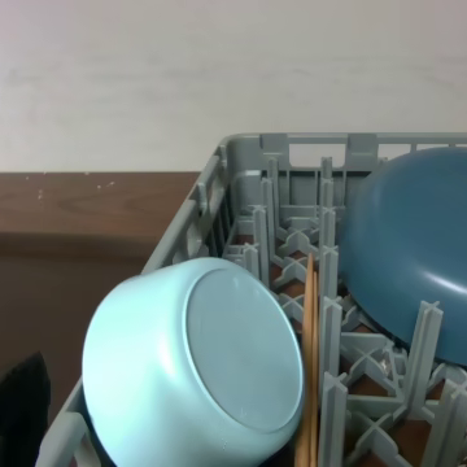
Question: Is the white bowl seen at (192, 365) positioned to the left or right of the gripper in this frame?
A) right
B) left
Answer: B)

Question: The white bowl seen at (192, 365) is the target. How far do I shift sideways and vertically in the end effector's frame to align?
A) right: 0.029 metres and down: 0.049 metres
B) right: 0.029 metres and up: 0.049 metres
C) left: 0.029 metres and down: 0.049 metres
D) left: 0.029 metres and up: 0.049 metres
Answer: C)

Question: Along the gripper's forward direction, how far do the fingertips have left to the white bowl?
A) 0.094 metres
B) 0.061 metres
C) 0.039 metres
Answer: B)

